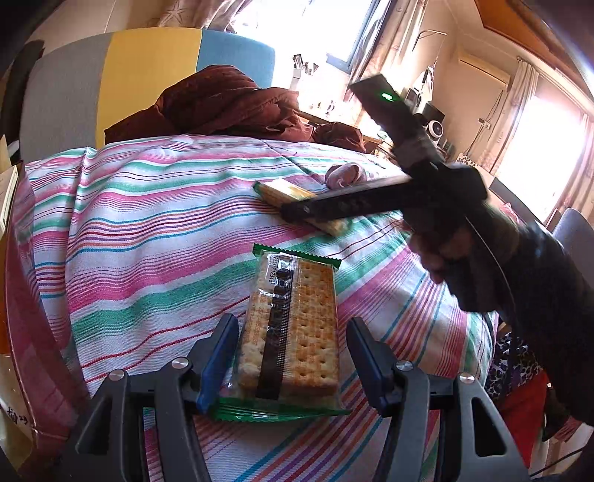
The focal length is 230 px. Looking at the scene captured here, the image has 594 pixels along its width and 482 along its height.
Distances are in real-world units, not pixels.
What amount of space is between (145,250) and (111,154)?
22.8 centimetres

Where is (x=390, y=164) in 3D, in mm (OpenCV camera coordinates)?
(341, -330, 689)

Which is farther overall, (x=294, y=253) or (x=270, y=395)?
(x=294, y=253)

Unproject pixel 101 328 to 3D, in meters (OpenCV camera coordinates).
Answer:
(-0.096, 0.035, 0.081)

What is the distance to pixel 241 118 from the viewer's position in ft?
1.13

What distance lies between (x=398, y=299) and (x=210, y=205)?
0.613 feet

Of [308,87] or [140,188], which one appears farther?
[308,87]

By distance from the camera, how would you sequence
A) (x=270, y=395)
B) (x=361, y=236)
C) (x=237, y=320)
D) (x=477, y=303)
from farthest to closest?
(x=361, y=236), (x=477, y=303), (x=237, y=320), (x=270, y=395)

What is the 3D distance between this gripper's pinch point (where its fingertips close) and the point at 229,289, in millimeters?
41

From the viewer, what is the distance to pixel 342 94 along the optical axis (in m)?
1.31

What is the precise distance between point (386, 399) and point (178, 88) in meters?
0.54

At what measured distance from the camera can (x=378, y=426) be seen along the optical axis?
9.3 cm

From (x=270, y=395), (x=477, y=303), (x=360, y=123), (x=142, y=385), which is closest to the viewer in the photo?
(x=142, y=385)

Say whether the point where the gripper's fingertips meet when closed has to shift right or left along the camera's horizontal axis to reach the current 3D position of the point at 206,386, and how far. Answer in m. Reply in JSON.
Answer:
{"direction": "left", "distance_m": 0.030}

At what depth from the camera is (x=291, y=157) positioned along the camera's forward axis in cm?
37.6

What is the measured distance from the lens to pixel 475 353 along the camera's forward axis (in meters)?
0.15

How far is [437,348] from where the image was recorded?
14.7 centimetres

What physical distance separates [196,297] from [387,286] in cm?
15.4

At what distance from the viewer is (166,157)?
244 mm

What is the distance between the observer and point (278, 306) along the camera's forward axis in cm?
11.5

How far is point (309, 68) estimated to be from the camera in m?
0.96

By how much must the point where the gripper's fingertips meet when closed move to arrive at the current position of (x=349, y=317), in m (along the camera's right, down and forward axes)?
(0.039, 0.005, 0.017)

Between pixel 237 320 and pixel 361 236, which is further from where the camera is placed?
pixel 361 236

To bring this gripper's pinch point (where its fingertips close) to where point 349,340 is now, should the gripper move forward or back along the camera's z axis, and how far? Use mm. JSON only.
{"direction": "back", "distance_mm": 24}

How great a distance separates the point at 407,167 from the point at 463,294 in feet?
0.39

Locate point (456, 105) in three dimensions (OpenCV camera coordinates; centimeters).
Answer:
(206.2, -193.5, 179.4)
